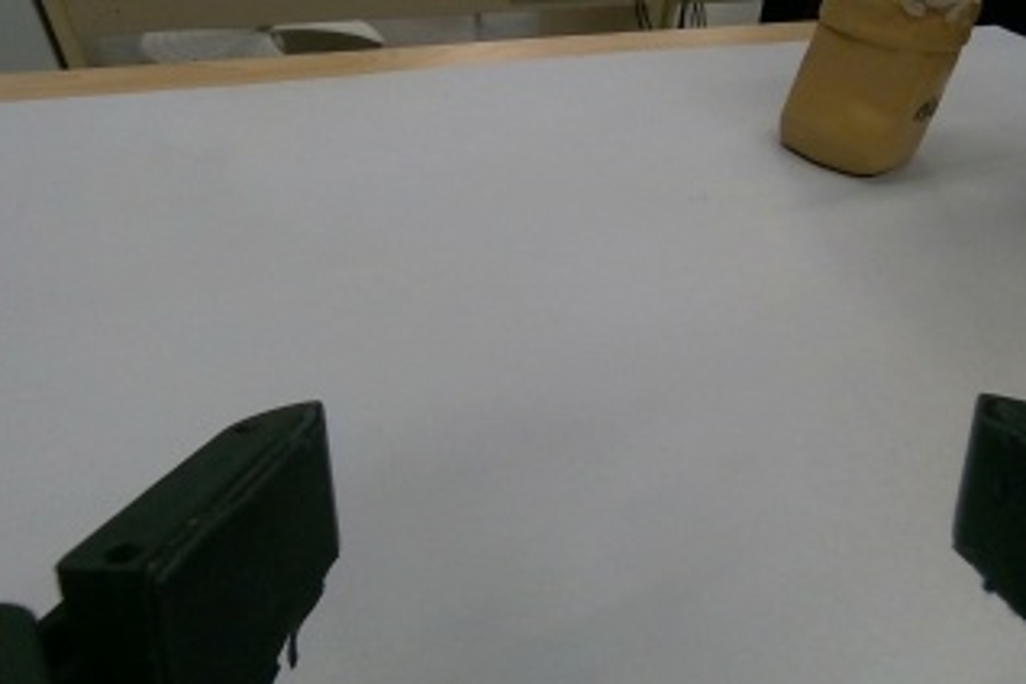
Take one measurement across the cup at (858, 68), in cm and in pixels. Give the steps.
Actual span ≈ 6.7 cm
Opposite edges: (807, 49), (940, 98)
Span in pixels = √((940 − 807)² + (98 − 49)²) = 142 px
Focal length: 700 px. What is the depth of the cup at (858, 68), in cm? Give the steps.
Distance from the camera = focal length × actual span / span in pixels = 700 × 6.7 / 142 = 33.0 cm
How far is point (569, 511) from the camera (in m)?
0.184
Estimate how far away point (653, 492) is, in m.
0.192
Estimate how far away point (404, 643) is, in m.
0.154
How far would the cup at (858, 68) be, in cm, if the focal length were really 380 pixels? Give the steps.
Distance from the camera = focal length × actual span / span in pixels = 380 × 6.7 / 142 = 17.9 cm
